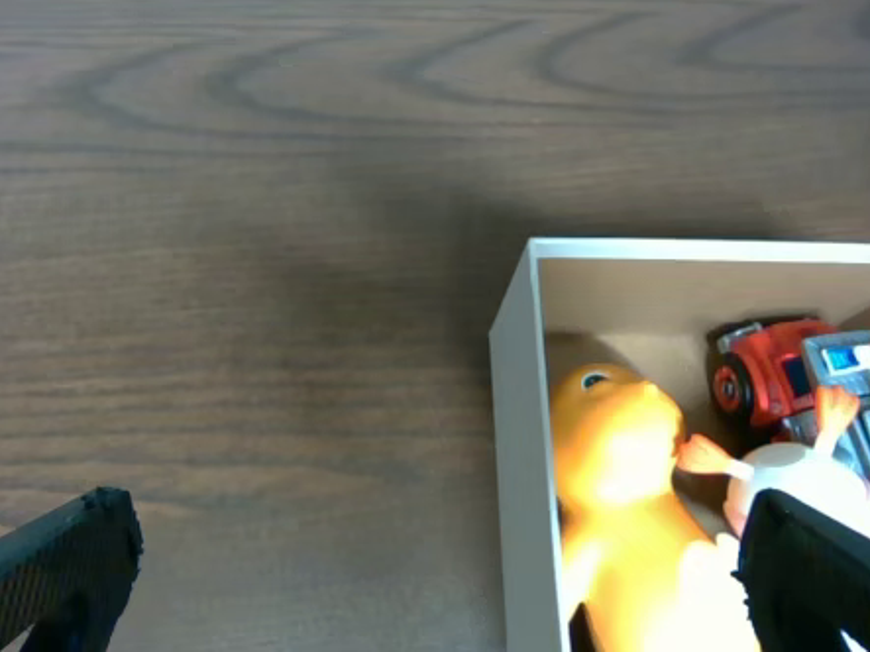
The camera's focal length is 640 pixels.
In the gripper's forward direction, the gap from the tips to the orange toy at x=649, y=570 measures 89mm.
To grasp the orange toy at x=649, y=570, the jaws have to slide right.
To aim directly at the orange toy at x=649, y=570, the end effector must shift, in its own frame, down.
